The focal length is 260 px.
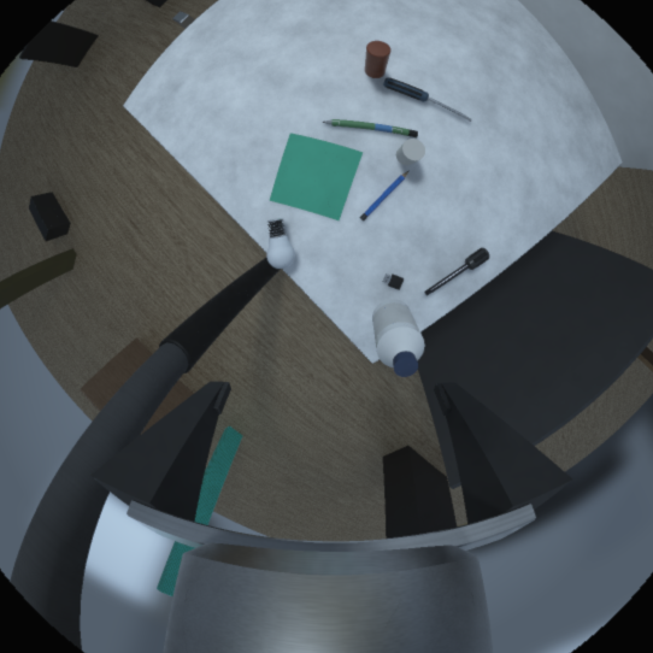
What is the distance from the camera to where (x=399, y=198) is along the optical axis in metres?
0.32

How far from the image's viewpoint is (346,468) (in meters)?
2.03

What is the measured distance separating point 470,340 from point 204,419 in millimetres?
788

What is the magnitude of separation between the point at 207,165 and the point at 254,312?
1.10 m

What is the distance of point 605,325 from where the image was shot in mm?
335

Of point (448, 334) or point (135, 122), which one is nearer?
point (448, 334)

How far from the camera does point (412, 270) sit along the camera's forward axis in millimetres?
369

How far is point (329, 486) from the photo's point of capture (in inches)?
87.86

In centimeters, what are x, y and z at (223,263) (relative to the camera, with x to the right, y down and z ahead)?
(-55.0, -33.6, 125.7)

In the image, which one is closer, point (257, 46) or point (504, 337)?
point (257, 46)

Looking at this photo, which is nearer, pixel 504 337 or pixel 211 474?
pixel 504 337

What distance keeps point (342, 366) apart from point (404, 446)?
3.111ft

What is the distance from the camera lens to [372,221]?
34.1cm

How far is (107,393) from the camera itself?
1.17 meters

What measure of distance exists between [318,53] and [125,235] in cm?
162.7

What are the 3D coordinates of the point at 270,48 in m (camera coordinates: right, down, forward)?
(-0.087, -0.422, 0.214)

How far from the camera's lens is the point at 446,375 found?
26.82 inches

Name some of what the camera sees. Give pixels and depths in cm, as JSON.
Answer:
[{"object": "cylinder", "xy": [410, 152], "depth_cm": 24.9}, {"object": "tile", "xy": [315, 176], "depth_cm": 31.6}, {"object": "bulb", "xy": [278, 246], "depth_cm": 33.6}, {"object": "screwdriver", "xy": [469, 263], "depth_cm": 33.3}, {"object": "bottle", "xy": [398, 336], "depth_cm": 30.7}, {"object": "pencil", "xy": [383, 196], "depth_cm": 31.6}]
